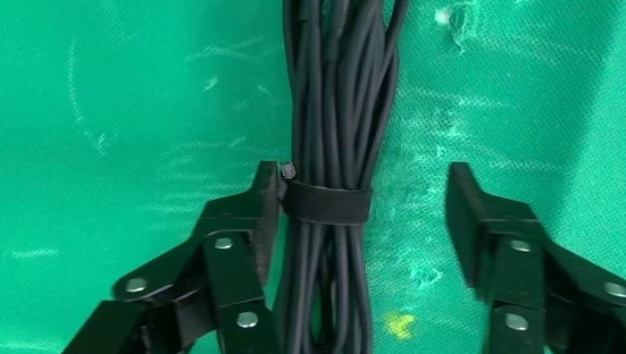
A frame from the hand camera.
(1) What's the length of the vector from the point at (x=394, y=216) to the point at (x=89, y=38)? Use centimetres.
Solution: 13.0
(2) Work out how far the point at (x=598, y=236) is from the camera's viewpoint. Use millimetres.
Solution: 181
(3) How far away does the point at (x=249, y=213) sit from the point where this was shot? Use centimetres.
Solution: 13.2
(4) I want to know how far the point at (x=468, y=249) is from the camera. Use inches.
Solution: 5.4
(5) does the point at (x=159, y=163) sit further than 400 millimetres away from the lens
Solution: no
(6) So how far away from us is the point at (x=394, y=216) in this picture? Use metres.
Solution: 0.187
